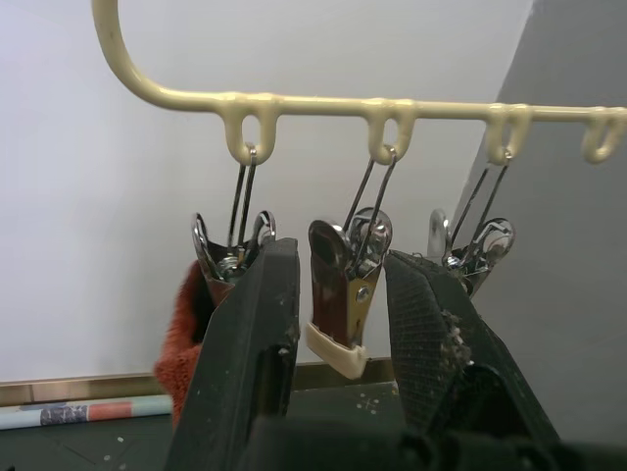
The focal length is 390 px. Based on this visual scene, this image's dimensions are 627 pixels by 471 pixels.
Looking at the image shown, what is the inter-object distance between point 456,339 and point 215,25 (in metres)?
0.559

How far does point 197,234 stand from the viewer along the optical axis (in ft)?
0.485

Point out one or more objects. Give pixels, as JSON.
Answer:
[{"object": "empty clip", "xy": [343, 294]}]

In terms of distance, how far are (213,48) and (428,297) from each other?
0.546 metres

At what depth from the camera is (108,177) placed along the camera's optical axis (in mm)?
563

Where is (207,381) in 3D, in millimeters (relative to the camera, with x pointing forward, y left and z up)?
(60, 17, -23)

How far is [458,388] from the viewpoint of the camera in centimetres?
6.3

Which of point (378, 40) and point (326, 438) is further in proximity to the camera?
point (378, 40)

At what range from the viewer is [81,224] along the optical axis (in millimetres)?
588

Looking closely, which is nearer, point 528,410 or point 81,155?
point 528,410

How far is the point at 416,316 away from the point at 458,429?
0.86 inches

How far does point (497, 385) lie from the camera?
2.42 inches

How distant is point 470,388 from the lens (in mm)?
63

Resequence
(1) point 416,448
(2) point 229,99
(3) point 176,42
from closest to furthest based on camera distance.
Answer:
(1) point 416,448 → (2) point 229,99 → (3) point 176,42

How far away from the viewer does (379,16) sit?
560mm

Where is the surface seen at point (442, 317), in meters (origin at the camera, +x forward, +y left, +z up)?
(0.069, -0.023, -0.015)

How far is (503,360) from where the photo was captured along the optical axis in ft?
0.209
